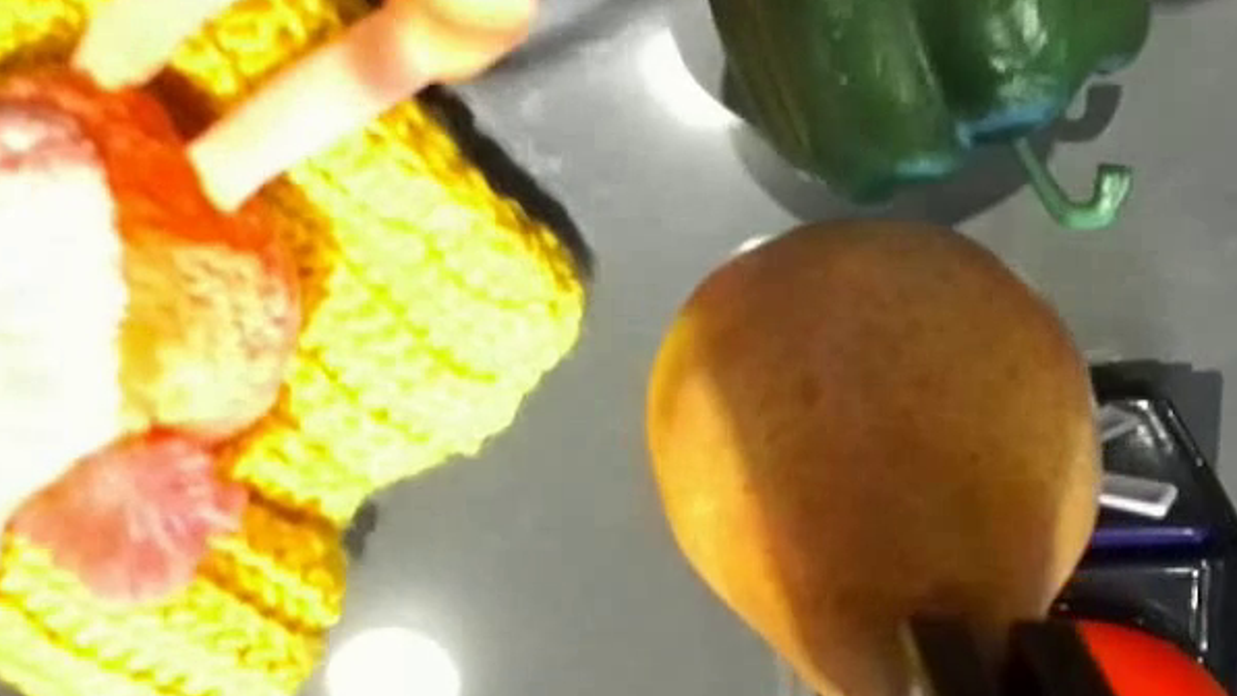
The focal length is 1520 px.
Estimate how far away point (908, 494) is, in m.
0.177
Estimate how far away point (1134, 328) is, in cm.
37.3
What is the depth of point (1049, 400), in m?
0.189
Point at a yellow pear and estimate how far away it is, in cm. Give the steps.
Position in the image: (869, 413)
Opposite edges: (723, 597), (1030, 290)
Size in the image = sqrt((1030 - 723)^2 + (597 - 290)^2) = 434 px
Real size ≈ 5.6 cm
Distance from the camera = focal length * real size / size in the image = 1520 * 5.6 / 434 = 19.6 cm
